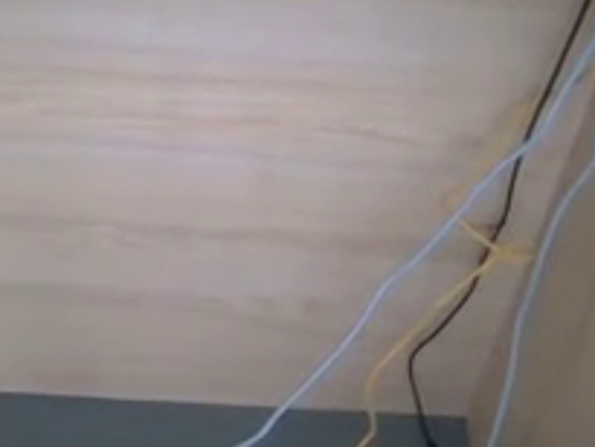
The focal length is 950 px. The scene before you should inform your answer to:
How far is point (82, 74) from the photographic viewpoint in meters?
0.923

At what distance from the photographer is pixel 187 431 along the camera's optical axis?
4.008 ft

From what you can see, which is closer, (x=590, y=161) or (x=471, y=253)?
(x=590, y=161)

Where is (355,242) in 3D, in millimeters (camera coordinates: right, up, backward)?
(63, -24, -1074)

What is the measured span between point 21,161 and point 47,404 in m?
0.383

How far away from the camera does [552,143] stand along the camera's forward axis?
38.40 inches

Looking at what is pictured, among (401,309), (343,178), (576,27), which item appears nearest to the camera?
(576,27)

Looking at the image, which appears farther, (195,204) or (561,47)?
(195,204)

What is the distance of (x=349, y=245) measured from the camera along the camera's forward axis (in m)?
1.078

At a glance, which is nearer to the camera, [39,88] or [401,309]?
[39,88]

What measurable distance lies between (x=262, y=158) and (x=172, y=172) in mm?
94

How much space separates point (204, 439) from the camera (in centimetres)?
121.7

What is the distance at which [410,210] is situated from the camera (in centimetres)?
104.5

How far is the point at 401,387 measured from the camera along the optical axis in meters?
1.234

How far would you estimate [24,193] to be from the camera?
1.019m

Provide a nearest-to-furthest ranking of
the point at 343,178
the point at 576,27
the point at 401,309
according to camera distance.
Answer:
1. the point at 576,27
2. the point at 343,178
3. the point at 401,309

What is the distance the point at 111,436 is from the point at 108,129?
1.437ft

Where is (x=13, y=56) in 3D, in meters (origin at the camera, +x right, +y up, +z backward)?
(-0.265, 0.153, -0.908)

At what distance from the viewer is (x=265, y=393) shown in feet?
4.104

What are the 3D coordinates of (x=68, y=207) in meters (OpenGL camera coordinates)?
(-0.244, 0.014, -1.033)

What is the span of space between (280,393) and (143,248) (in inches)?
11.75

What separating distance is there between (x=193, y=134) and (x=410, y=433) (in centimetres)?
51.7

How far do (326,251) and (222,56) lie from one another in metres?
0.271
